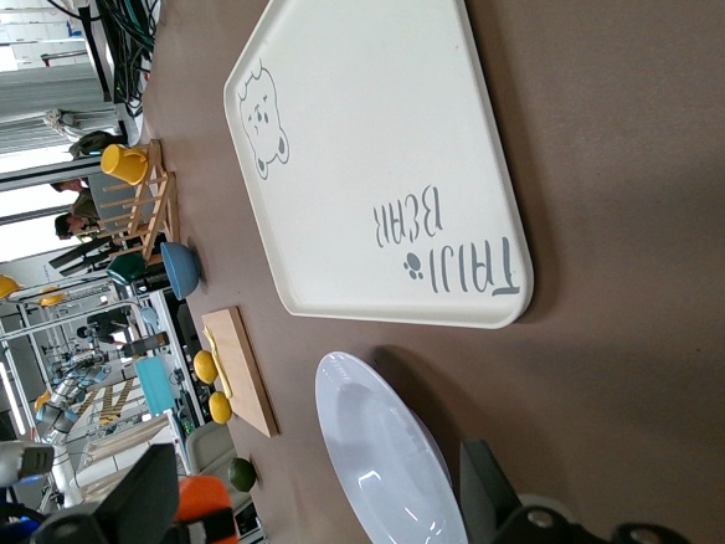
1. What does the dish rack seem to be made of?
Wood
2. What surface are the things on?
A plain brown tabletop
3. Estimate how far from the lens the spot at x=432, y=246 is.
305 mm.
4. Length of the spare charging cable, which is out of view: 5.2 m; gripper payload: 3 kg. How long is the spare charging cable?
5.2 m
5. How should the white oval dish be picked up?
Grip it gently but firmly by the rim and keep it level, since it looks smooth and may be breakable.
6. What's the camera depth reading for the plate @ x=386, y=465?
447 mm.
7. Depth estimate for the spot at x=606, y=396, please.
227 mm.
